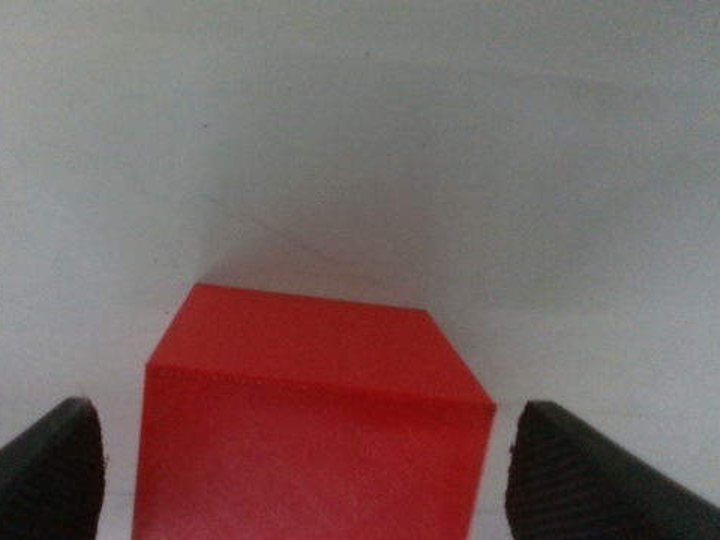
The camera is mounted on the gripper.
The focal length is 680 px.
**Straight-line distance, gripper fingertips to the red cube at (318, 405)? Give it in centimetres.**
1.9 cm away.

